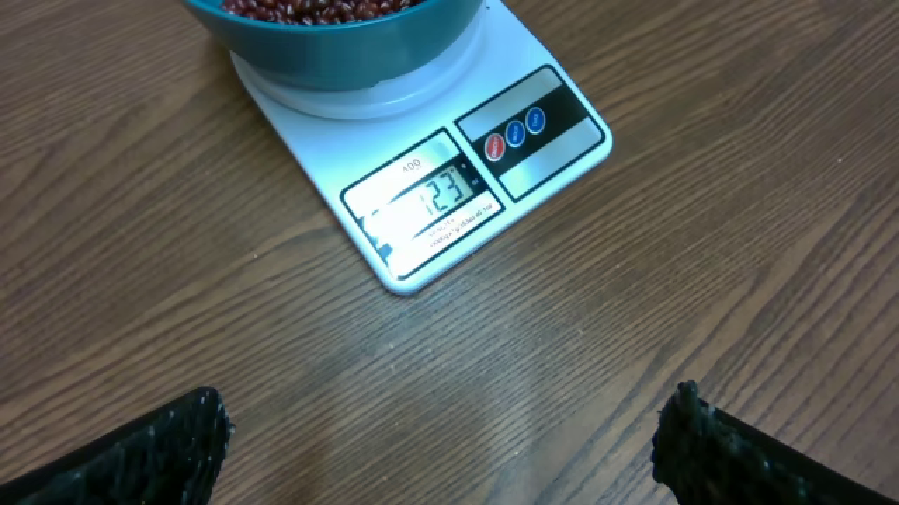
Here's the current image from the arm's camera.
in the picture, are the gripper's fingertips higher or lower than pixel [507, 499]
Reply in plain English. The gripper's fingertips are higher in the picture.
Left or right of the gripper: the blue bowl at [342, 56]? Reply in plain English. Measured against the claw, the blue bowl at [342, 56] lies left.
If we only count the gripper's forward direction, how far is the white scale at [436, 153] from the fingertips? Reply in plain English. The axial distance from the jaws to the white scale at [436, 153] is 17.0 cm.
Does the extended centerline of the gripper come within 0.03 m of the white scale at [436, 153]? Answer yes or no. yes
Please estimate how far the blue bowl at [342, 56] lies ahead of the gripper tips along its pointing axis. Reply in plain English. The forward distance from the fingertips along the gripper's pointing direction to the blue bowl at [342, 56] is 12.9 cm.
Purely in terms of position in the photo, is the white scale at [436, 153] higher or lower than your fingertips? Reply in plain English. In the photo, the white scale at [436, 153] appears higher than the fingertips.
